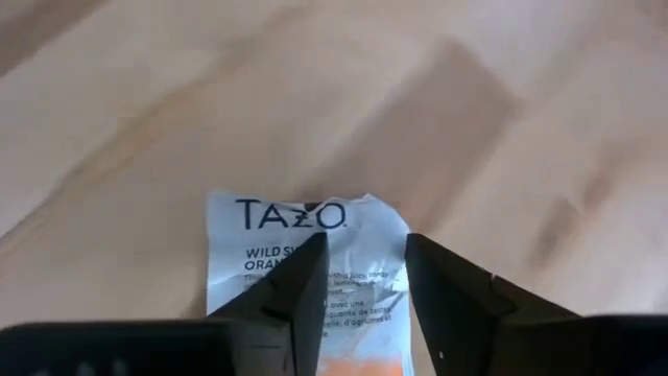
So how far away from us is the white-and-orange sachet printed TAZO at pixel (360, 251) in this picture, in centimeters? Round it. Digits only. 11
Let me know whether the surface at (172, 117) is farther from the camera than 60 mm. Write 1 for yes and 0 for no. 1
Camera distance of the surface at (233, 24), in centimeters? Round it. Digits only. 11
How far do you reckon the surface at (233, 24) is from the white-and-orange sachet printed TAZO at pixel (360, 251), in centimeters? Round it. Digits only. 8
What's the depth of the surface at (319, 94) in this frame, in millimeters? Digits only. 114
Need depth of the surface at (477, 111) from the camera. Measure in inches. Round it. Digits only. 5
